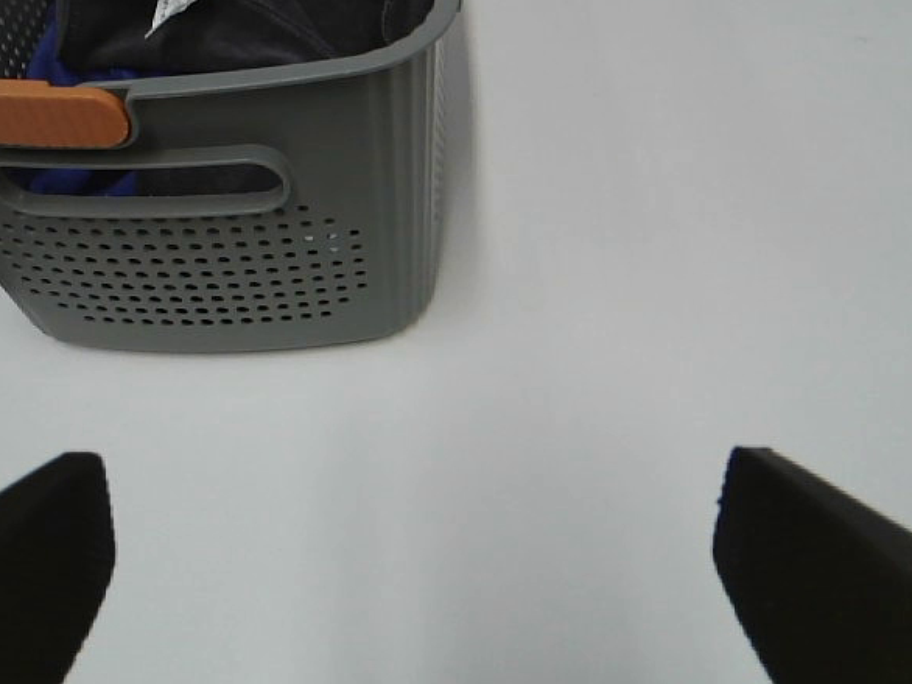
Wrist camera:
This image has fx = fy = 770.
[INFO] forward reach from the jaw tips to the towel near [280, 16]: 36.1 centimetres
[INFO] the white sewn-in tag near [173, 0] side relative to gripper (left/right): left
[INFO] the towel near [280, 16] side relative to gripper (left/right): left
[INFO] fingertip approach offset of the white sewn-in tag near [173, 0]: 33.7 centimetres
